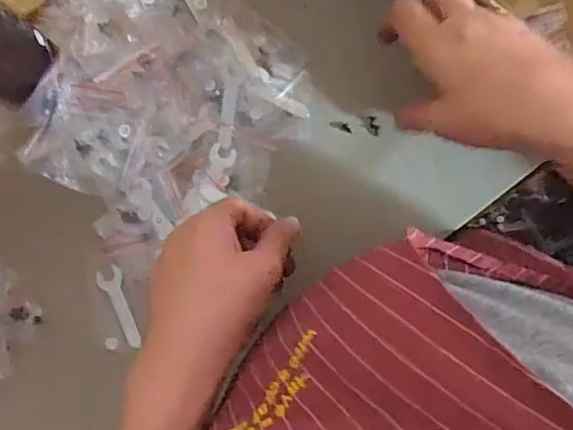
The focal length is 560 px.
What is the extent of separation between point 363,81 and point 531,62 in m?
0.17

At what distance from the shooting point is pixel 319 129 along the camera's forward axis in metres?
0.45

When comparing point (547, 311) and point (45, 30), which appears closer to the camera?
point (547, 311)

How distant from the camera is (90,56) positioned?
43.3 cm

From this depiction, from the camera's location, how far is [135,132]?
1.445 feet

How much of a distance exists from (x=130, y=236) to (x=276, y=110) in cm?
15.5

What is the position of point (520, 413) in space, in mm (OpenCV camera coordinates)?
(70, 59, 165)

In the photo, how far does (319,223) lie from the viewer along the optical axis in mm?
445

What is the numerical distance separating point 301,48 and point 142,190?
0.17 m

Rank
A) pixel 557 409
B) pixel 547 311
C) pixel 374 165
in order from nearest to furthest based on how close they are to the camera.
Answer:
pixel 557 409 < pixel 547 311 < pixel 374 165

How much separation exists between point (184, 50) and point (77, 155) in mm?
121

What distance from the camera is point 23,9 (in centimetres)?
45.5

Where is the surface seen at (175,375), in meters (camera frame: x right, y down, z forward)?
(-0.056, 0.081, 0.281)

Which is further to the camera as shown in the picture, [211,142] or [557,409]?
[211,142]

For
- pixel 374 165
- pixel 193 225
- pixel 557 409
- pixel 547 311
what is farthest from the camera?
pixel 374 165

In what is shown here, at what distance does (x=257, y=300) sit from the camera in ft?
1.04

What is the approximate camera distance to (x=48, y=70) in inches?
17.67

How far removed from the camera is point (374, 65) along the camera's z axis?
0.45 metres

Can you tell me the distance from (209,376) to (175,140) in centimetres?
21.9

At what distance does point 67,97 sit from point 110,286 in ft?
0.52

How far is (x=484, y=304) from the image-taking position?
0.29 meters

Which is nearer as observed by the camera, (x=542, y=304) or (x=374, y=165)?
(x=542, y=304)

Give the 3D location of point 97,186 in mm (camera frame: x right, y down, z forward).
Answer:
(-152, -23, 446)
